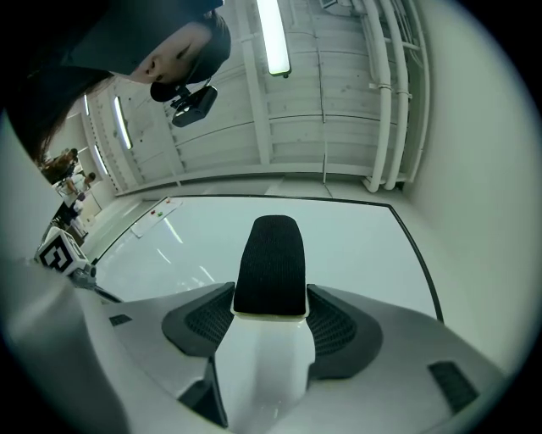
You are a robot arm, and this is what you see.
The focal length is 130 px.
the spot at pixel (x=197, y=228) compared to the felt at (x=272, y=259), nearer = The felt at (x=272, y=259)
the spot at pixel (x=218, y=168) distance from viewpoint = 162 cm
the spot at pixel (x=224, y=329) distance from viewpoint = 8 cm
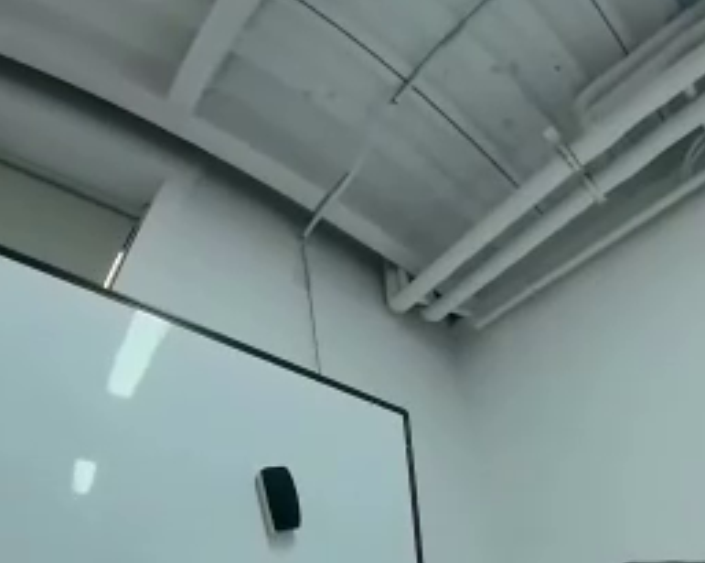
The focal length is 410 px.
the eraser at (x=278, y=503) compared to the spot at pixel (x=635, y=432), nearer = The eraser at (x=278, y=503)
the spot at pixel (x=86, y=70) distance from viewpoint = 133 cm
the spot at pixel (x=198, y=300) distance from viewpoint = 124 cm
